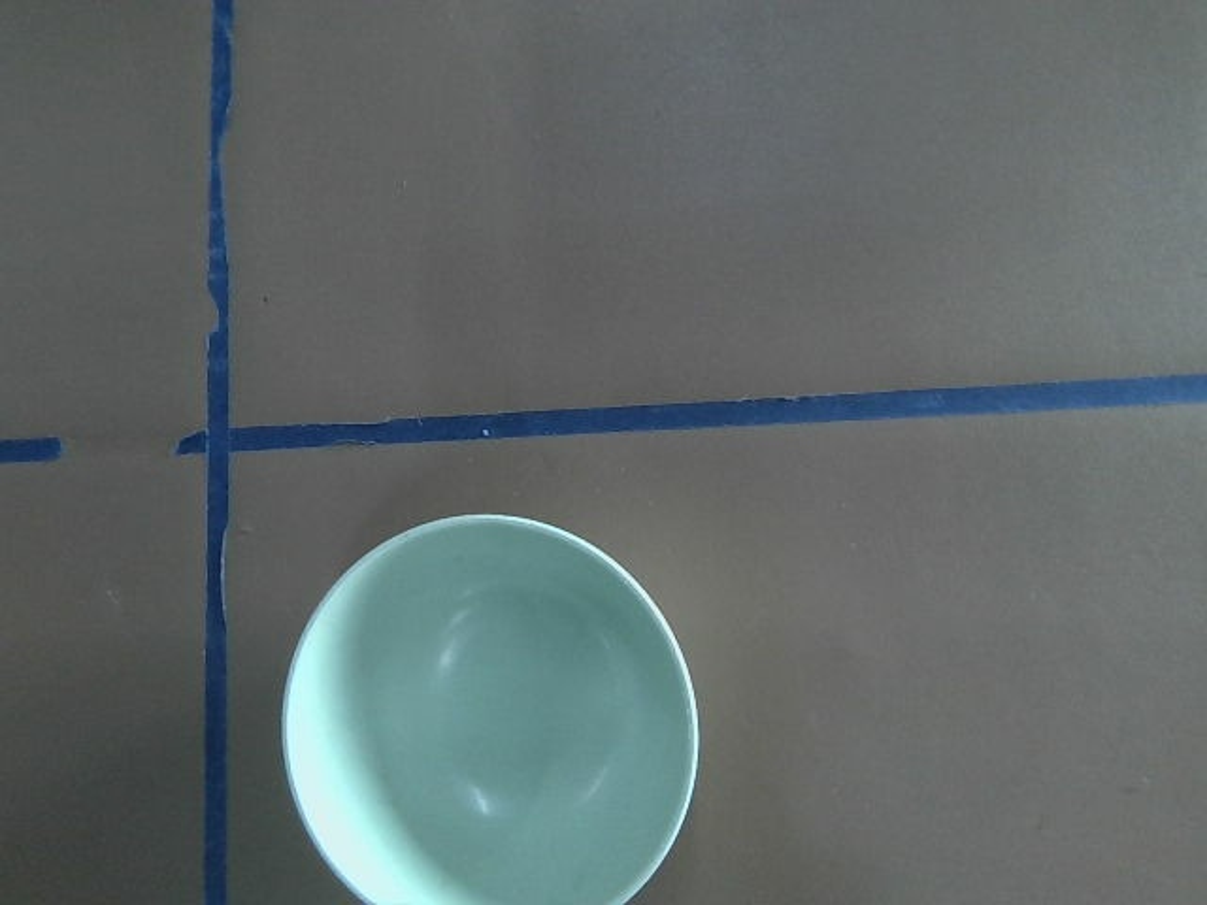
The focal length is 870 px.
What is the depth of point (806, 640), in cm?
32.3
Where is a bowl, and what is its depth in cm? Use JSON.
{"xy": [493, 734], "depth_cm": 33.2}
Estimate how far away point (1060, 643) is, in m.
0.310
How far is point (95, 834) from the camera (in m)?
0.357
